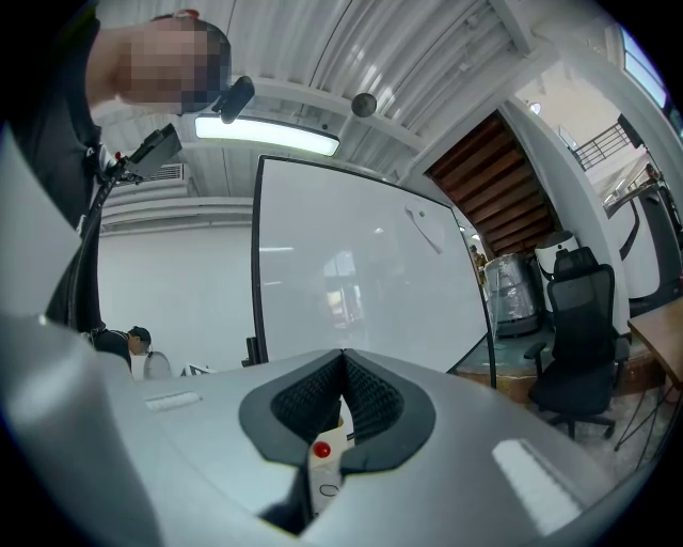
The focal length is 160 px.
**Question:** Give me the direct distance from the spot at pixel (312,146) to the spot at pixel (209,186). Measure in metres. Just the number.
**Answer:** 1.57

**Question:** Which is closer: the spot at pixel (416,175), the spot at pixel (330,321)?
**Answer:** spot at pixel (330,321)

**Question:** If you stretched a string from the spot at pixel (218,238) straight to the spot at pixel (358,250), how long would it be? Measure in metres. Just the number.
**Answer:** 2.33

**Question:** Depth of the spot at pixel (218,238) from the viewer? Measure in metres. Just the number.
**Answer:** 1.92

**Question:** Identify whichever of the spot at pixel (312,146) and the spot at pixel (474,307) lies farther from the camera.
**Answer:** spot at pixel (312,146)

